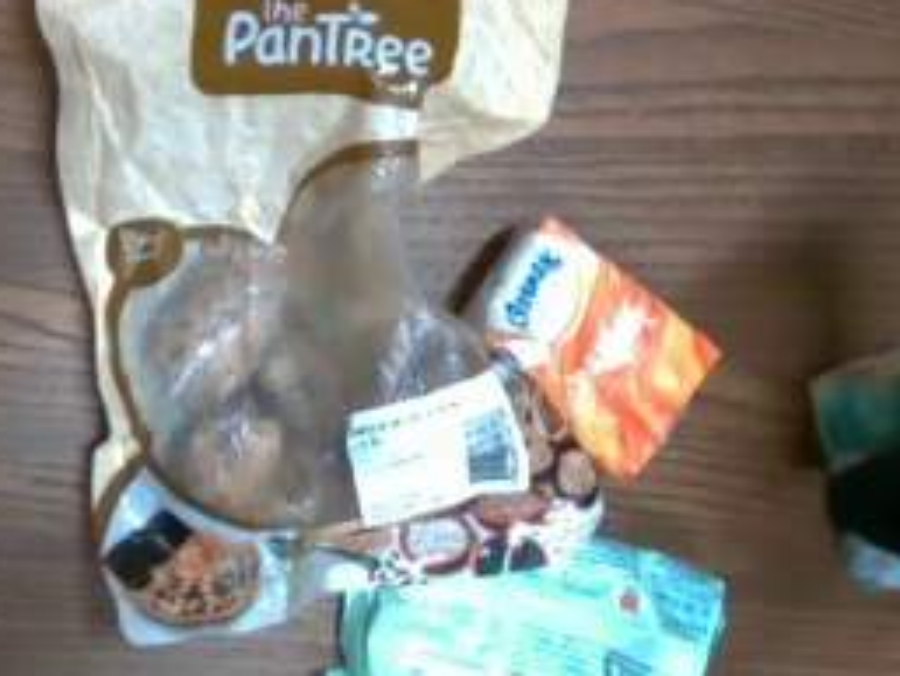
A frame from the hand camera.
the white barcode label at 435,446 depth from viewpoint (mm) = 308
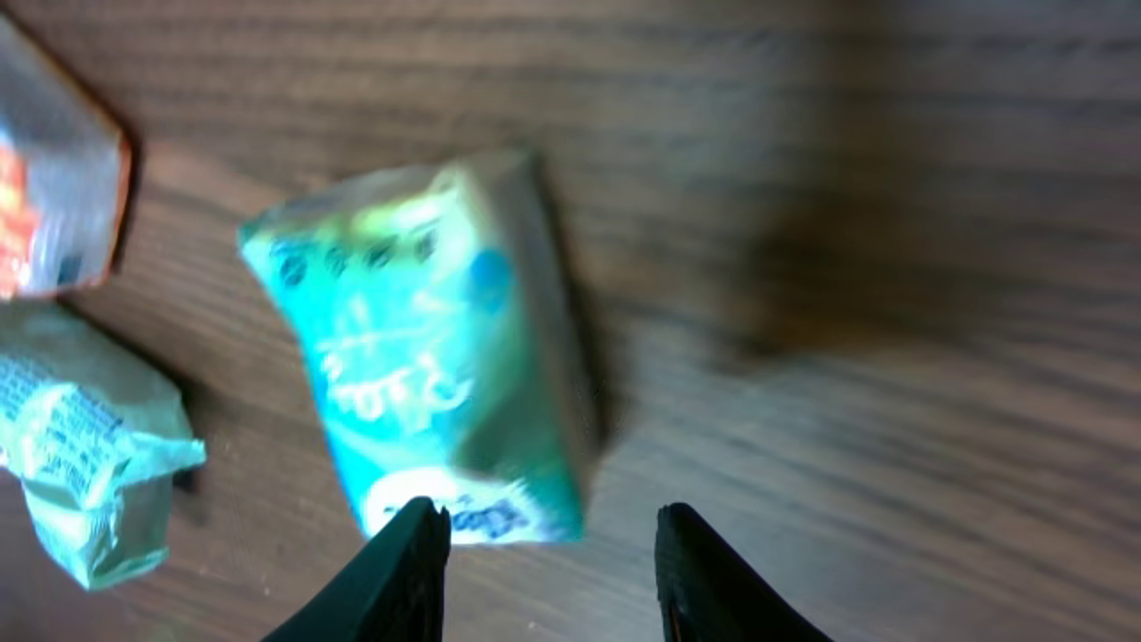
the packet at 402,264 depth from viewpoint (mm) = 92
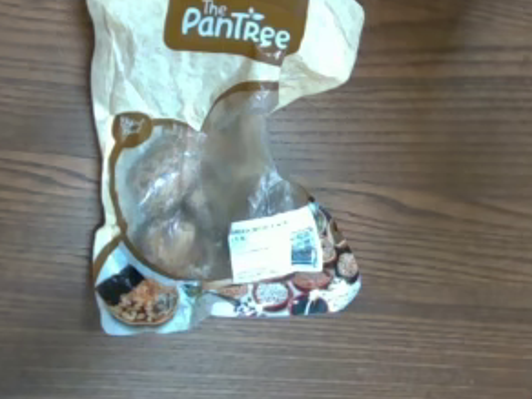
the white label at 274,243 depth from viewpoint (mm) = 306
